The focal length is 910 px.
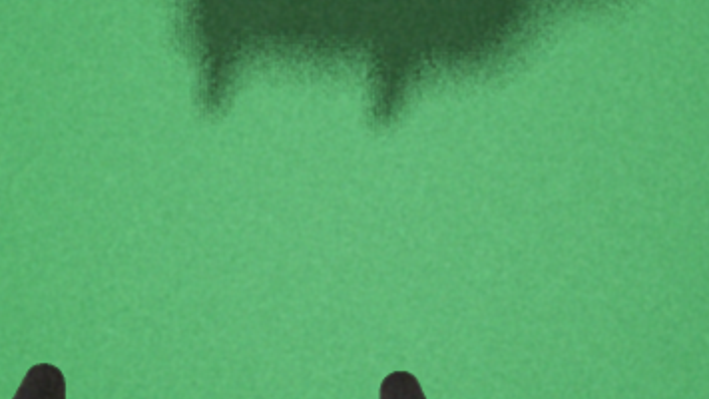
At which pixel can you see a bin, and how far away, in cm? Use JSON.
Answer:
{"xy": [251, 196], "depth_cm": 24.3}

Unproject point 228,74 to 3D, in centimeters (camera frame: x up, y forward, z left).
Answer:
(3.2, 23.6, 3.3)

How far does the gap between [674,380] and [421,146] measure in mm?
91

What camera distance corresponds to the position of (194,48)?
0.768 ft

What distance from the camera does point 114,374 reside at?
25.5 cm

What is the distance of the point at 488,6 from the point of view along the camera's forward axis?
0.231 meters

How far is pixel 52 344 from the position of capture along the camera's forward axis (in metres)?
0.254

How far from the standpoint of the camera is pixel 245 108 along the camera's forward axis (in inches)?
9.35

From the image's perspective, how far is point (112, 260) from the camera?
0.248 m

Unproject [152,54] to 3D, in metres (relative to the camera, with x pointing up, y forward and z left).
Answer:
(0.038, 0.235, 0.053)

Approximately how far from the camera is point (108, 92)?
23.7cm

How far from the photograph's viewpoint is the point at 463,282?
0.809 ft

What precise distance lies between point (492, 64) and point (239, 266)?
0.084 meters
